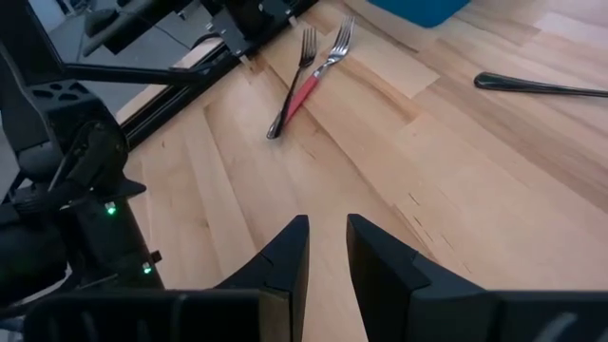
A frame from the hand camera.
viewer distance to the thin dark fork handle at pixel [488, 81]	30 cm
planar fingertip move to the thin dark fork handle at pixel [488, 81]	right: 17 cm, up: 3 cm
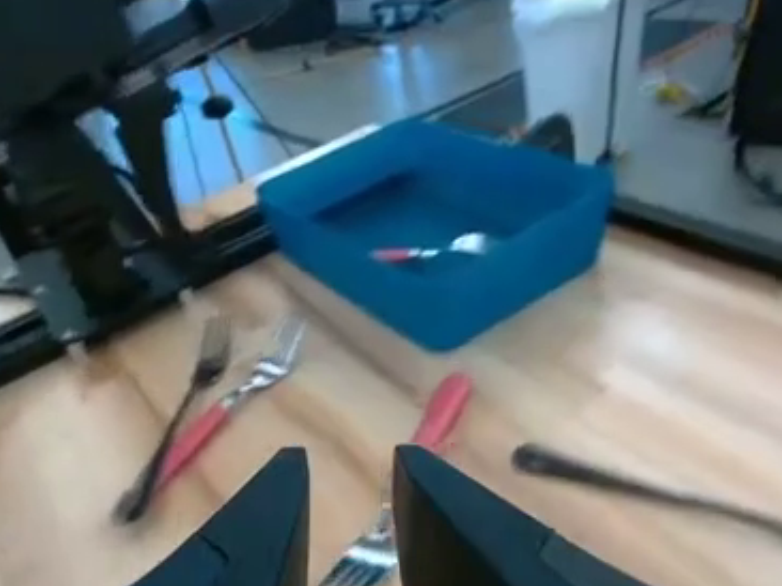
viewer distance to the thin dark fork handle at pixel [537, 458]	39 cm
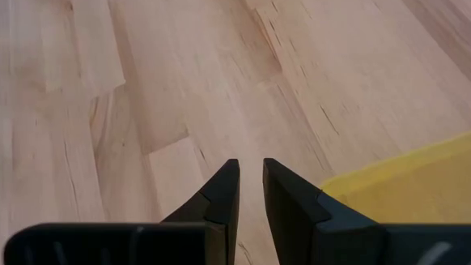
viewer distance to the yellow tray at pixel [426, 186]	17 cm
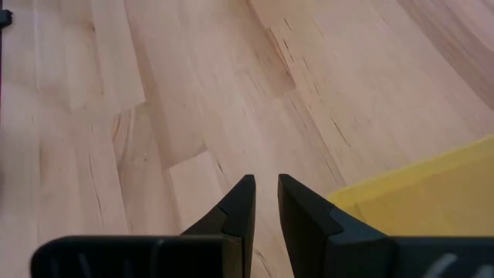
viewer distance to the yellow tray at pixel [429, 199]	17 cm
